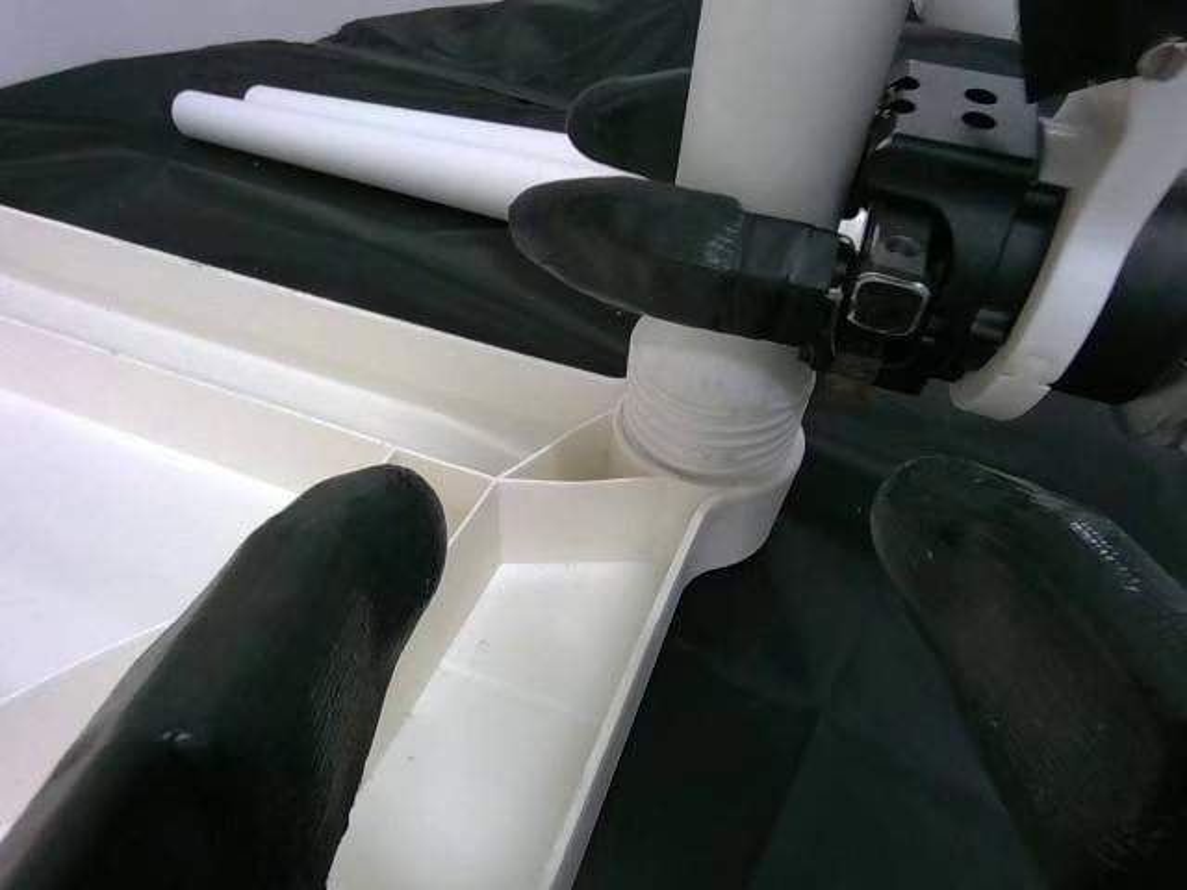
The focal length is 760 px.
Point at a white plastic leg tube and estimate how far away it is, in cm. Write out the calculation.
Location: (472, 177)
Edges: (379, 185), (388, 130)
Size in the image = √((388 - 379)² + (185 - 130)²) = 56 px
Actual size ≈ 3.5 cm
Depth = focal length · actual size / size in the image = 760 · 3.5 / 56 = 47.5 cm
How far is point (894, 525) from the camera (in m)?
0.095
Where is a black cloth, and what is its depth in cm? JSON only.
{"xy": [798, 755], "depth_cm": 21.3}
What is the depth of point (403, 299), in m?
0.402
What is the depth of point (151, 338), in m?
0.328
